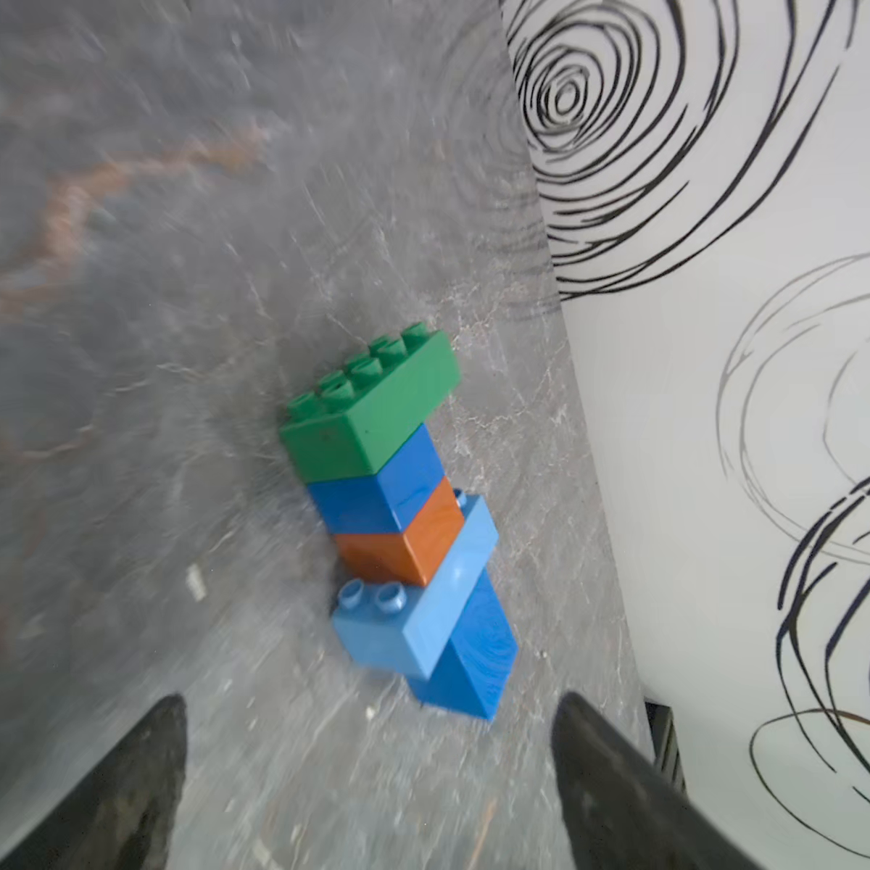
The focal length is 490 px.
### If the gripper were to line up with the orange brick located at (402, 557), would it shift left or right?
right

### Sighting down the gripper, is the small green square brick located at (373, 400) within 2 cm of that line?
No.

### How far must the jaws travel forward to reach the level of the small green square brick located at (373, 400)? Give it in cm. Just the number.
7.1

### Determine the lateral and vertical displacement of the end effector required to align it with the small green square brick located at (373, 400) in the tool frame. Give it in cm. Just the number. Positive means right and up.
(0.2, 3.3)

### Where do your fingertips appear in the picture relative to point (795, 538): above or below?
Below.

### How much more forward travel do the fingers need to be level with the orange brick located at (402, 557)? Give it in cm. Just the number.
5.7

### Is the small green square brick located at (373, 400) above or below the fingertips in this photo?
Above.

